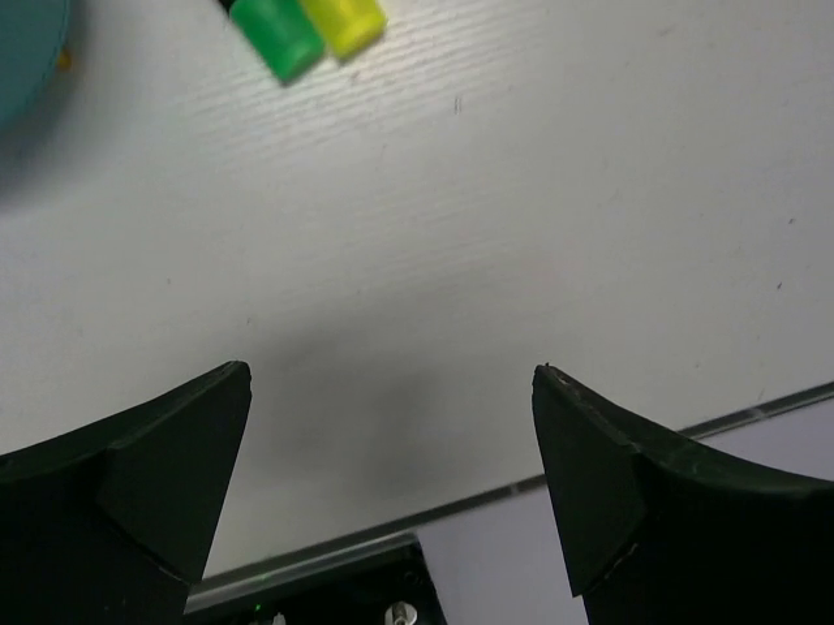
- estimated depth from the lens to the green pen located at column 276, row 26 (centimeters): 20.8
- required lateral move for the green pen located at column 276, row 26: left
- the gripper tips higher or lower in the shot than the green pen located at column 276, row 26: lower
